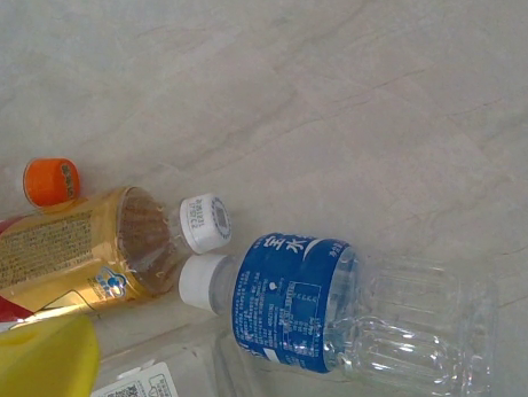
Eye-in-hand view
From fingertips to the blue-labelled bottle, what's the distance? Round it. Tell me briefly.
Roughly 11 cm.
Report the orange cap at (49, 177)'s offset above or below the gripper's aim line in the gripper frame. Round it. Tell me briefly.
You'd move 6 cm down.
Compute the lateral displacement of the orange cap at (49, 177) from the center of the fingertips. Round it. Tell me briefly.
Estimate: 16 cm left.
